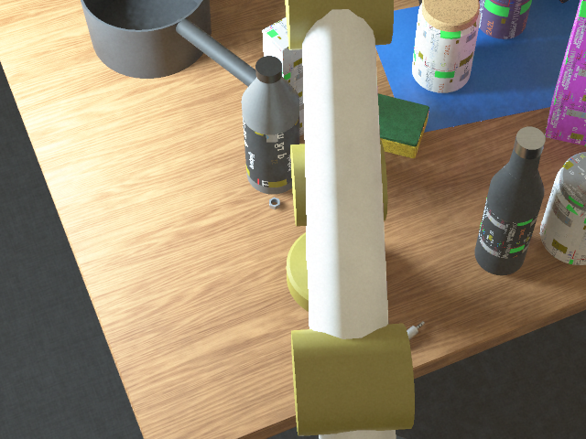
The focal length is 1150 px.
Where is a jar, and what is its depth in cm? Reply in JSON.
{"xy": [445, 43], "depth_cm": 143.7}
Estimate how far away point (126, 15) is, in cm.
160.2
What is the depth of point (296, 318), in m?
1.343
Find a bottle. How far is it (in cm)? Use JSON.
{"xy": [270, 127], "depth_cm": 132.5}
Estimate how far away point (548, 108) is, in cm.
151.0
